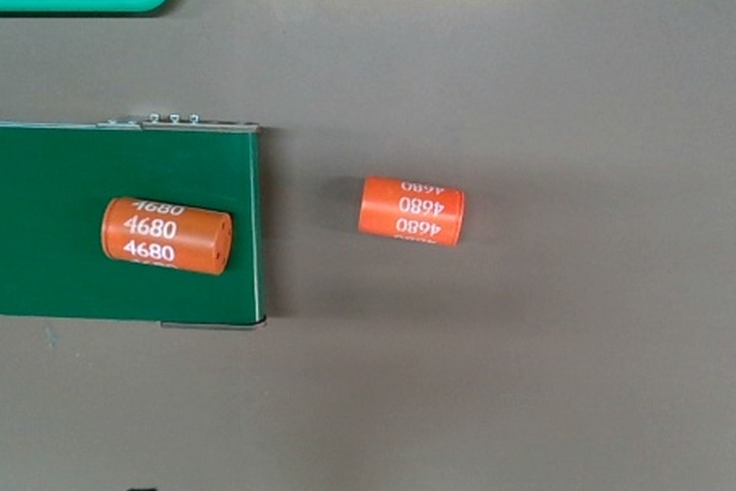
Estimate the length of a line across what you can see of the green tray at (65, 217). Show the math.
Real span ≈ 14.9 cm
Endpoints: (64, 317), (67, 126)
Span in the image = sqrt((67 - 64)^2 + (317 - 126)^2) = 191 px
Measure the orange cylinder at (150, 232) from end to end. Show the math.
Real span ≈ 9.1 cm
Endpoints: (103, 225), (231, 245)
Span in the image = sqrt((231 - 103)^2 + (245 - 225)^2) = 130 px
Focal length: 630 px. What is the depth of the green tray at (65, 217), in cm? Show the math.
Distance = focal length * real span / span in the image = 630 * 14.9 / 191 = 49.1 cm
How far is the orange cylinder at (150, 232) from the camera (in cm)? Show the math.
Distance = focal length * real span / span in the image = 630 * 9.1 / 130 = 44.1 cm
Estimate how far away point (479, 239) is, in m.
0.54
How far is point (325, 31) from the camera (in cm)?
48.6
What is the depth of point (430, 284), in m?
0.56
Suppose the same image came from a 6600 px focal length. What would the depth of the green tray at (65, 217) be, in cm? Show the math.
Distance = focal length * real span / span in the image = 6600 * 14.9 / 191 = 514.9 cm
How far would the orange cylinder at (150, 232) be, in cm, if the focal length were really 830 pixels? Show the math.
Distance = focal length * real span / span in the image = 830 * 9.1 / 130 = 58.1 cm
